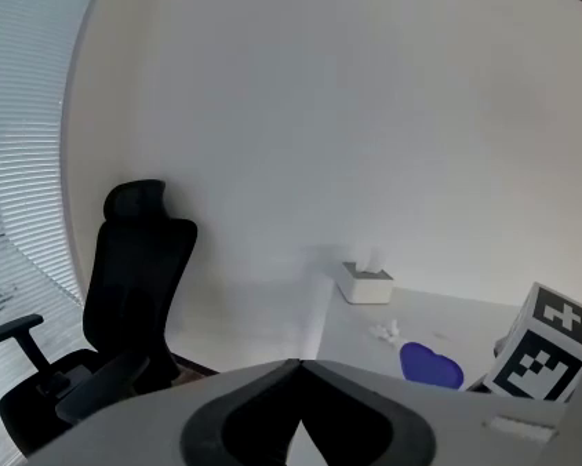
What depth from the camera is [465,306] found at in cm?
48.3

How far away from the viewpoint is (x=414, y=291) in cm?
56.9

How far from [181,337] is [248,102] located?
105.8cm

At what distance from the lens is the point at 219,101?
2.055 ft

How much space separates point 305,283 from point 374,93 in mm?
609

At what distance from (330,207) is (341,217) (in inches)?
1.68

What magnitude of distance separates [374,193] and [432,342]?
40.5cm

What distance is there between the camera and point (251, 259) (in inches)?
27.71

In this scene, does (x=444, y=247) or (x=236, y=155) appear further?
(x=236, y=155)

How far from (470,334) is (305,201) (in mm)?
565

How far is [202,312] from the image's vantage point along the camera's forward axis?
816mm

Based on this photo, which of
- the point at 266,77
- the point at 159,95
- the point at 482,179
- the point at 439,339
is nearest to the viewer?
the point at 439,339

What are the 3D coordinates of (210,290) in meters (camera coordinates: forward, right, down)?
(0.779, -0.325, 0.224)

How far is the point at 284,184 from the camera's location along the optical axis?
625 millimetres

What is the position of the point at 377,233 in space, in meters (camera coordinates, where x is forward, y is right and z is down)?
(0.577, 0.250, -0.001)

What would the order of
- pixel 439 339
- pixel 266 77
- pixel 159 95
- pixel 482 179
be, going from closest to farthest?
pixel 439 339
pixel 482 179
pixel 266 77
pixel 159 95

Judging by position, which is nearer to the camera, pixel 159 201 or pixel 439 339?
pixel 439 339

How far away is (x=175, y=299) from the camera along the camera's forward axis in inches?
33.32

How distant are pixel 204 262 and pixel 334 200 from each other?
526 millimetres

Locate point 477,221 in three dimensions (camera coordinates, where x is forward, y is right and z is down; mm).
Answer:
(485, 542, -49)

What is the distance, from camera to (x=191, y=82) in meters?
0.639

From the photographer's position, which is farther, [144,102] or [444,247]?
[144,102]

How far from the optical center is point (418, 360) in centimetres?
24.2
